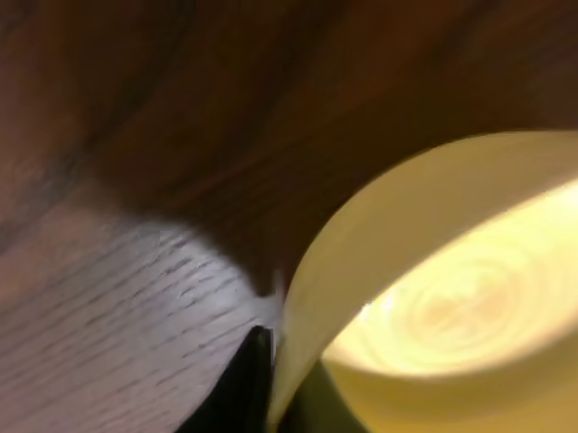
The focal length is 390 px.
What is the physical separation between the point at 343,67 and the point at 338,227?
1.44 inches

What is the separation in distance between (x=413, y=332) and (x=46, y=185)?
10.4cm

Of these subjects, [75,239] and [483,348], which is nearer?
[75,239]

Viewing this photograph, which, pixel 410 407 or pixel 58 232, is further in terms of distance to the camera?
pixel 410 407

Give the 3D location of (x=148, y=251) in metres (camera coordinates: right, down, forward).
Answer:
(-0.035, 0.009, 0.097)

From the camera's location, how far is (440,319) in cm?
11.3

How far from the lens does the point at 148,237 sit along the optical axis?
3.76 inches

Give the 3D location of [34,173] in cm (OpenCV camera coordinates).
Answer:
(-5.8, -1.0, 8.6)

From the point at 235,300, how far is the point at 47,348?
2.23 inches

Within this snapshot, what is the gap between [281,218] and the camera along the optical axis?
0.316ft

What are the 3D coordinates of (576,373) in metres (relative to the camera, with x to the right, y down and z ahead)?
(0.085, 0.046, 0.118)

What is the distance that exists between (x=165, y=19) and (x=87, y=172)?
3.8 centimetres

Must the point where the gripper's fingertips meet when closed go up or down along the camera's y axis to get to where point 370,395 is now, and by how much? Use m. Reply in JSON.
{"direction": "down", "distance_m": 0.019}

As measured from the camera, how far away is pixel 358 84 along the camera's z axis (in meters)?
0.084

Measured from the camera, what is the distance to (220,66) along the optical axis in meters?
0.079

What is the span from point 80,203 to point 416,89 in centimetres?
8.1

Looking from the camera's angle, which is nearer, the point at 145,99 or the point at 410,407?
the point at 145,99

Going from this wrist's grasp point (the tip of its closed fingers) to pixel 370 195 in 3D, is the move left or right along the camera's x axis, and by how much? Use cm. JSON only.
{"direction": "right", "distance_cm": 2.4}

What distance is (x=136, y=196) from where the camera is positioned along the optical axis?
0.090 m

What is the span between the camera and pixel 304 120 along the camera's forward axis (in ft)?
0.282

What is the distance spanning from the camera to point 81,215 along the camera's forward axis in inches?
3.59

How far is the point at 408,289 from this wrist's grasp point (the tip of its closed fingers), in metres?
0.041

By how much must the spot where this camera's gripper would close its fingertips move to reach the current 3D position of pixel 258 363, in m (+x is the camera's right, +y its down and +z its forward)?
(-0.002, -0.006, -0.019)

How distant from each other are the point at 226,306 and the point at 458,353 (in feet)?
0.232

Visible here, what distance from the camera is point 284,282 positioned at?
10.5 centimetres
